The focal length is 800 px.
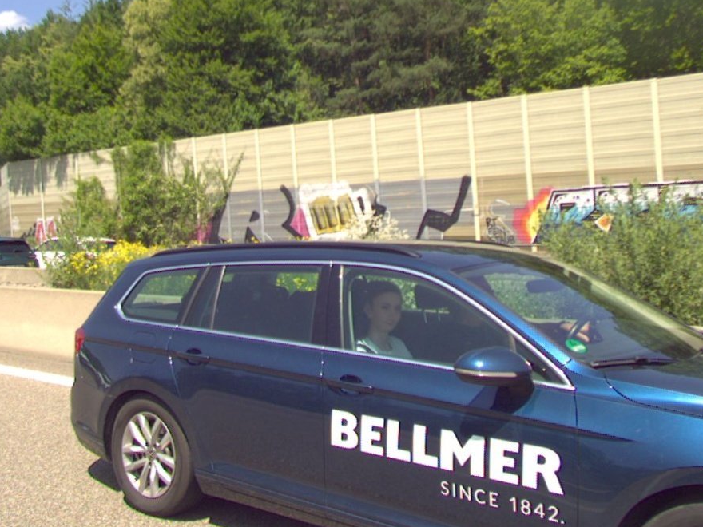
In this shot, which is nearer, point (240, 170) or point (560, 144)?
point (560, 144)

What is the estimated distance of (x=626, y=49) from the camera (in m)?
35.6

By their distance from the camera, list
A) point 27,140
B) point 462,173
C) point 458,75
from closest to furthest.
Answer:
point 462,173 < point 27,140 < point 458,75

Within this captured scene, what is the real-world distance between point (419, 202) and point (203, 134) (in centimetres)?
1212

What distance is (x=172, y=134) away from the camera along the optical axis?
39.6 m

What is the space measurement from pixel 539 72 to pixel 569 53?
8.22 ft

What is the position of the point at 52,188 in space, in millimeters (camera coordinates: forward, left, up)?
(44228, 17226, 4177)

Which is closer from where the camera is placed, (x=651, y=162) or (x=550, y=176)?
(x=651, y=162)

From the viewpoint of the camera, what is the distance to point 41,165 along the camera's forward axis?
44765mm

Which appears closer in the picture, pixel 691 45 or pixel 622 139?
pixel 622 139

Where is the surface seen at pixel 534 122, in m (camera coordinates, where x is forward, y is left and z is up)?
(26.85, -5.95, 4.54)

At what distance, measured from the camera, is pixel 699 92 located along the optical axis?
78.8 ft

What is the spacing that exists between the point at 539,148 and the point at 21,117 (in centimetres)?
3196

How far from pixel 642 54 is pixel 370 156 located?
1284 centimetres

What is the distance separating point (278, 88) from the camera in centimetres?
4129

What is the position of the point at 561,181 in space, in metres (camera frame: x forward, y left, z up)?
(26.48, -6.68, 2.60)

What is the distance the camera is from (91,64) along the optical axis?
4436cm

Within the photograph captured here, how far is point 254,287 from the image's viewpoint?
436 cm

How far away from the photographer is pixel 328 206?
32.0m

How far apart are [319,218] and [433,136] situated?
5943 millimetres

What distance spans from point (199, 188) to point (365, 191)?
9279 millimetres

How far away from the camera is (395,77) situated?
5127 centimetres

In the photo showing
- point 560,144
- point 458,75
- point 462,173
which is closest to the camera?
point 560,144
